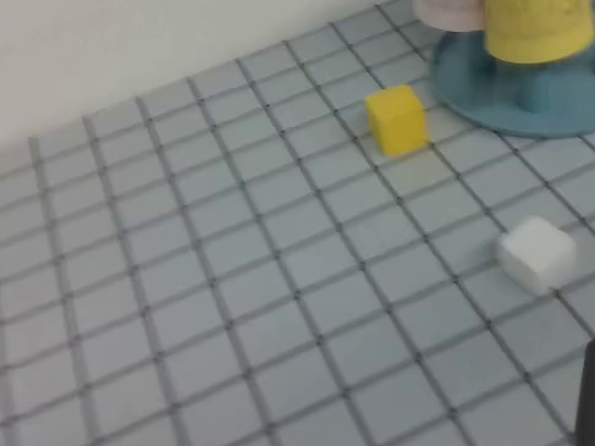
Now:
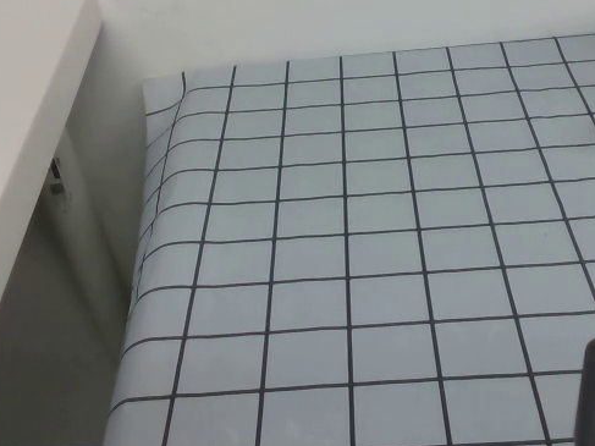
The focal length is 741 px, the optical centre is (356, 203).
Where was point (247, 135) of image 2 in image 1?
[11, 235]
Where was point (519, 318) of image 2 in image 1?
[325, 339]
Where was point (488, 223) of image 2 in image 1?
[270, 254]
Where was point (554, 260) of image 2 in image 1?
[337, 271]
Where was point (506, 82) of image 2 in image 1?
[252, 100]
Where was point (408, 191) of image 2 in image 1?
[189, 245]
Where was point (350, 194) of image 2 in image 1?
[136, 267]
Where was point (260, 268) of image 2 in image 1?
[67, 377]
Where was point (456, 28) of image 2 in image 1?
[189, 60]
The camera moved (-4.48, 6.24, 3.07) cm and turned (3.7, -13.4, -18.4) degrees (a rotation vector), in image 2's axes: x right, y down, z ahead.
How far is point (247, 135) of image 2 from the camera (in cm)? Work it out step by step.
In image 1: (11, 235)
Lens distortion: small
Without the rotation = (11, 235) rotated by (-3.7, 13.4, 18.4) degrees = (201, 202)
Disparity in y = 202 - 135 = 67 px
Pixels from centre = 202 - 203 = -1 px
Depth = (focal length × move down - pixels from centre × move ahead) / disparity = (741 × 6.24 - (-1) × 3.07) / 67 = (4623.84 - (-3.07)) / 67 = 4626.91 / 67 = 69.1 cm
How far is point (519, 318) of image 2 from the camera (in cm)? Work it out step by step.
In image 1: (325, 339)
Lens distortion: small
Without the rotation = (325, 339) rotated by (-3.7, 13.4, 18.4) degrees = (447, 401)
Disparity in y = 401 - 318 = 83 px
Pixels from centre = 401 - 203 = 198 px
Depth = (focal length × move down - pixels from centre × move ahead) / disparity = (741 × 6.24 - 198 × 3.07) / 83 = (4623.84 - 607.86) / 83 = 4015.98 / 83 = 48.4 cm
